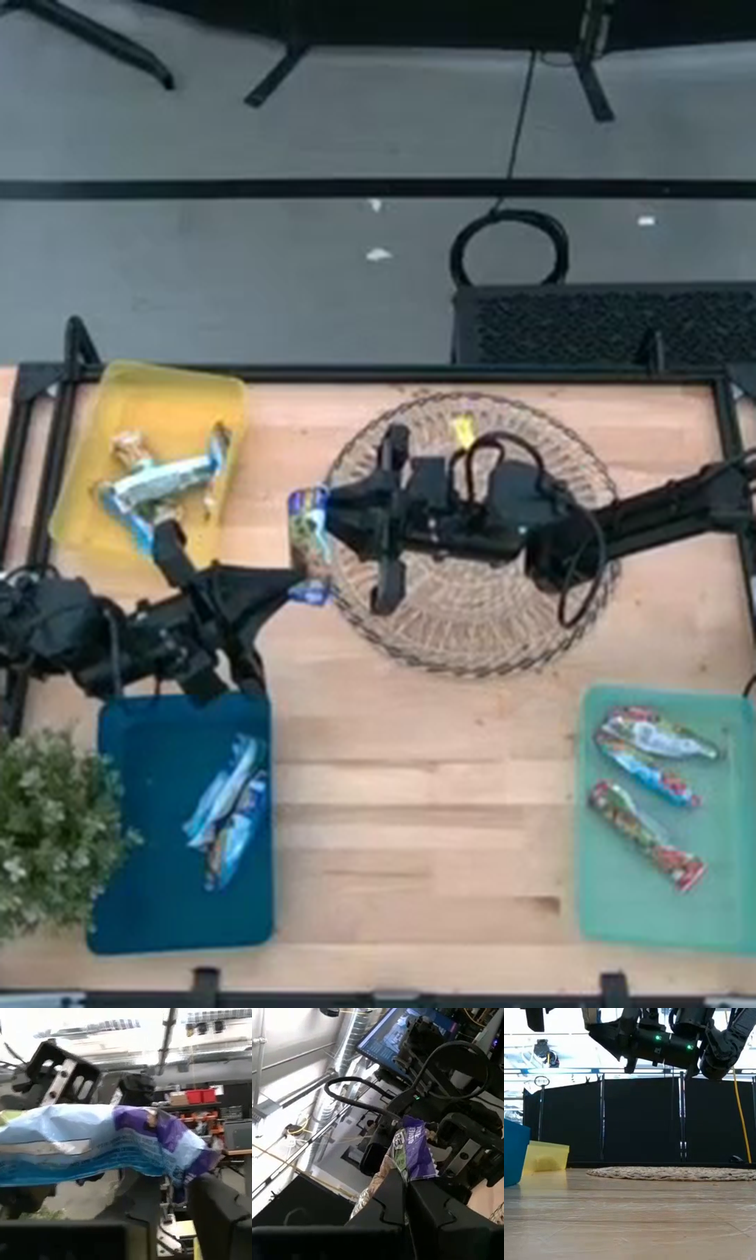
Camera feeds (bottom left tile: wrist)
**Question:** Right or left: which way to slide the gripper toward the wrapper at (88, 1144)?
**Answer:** That's left.

